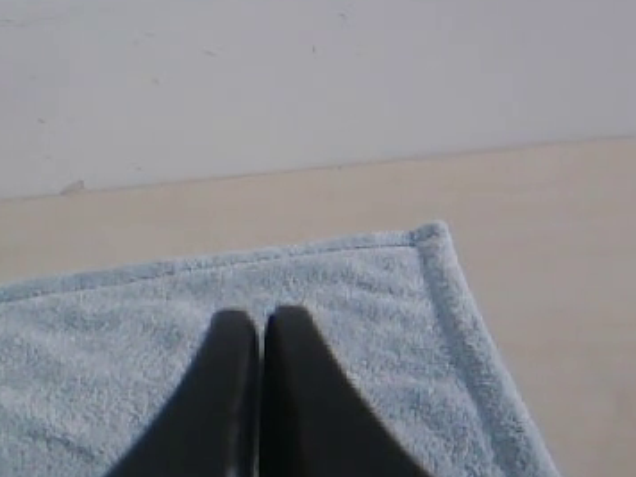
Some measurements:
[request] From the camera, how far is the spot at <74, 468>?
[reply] 43.4 cm
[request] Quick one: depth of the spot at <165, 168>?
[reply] 70.9 cm
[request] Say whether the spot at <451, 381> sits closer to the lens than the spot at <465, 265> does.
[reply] yes
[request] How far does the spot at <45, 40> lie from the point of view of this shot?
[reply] 65.2 cm
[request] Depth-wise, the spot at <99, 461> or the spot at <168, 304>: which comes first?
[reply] the spot at <99, 461>
